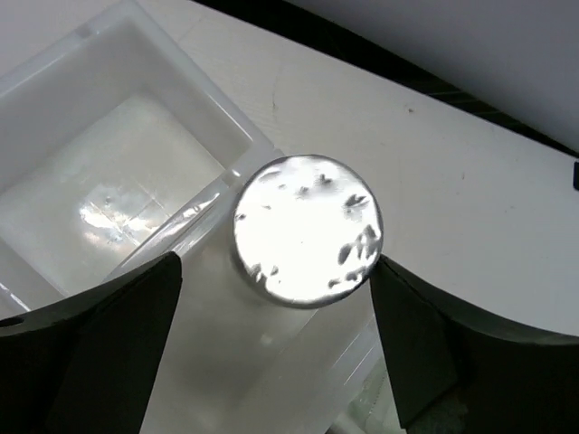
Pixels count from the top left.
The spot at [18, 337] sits 6.3 centimetres from the camera.
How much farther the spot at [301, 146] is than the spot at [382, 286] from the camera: 17.1 centimetres.
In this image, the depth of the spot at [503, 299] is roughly 33.5 centimetres.
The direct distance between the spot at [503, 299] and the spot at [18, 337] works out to 37.5 centimetres.
